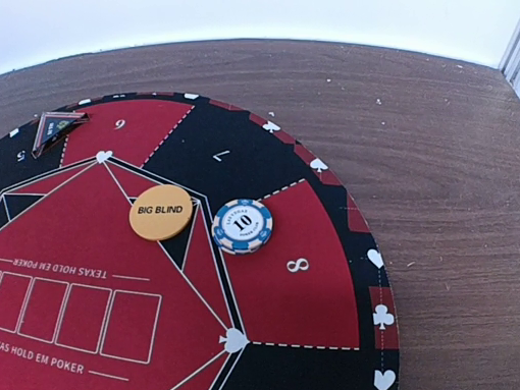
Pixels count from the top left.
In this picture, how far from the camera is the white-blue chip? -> Around 230 millimetres
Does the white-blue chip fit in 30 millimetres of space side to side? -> No
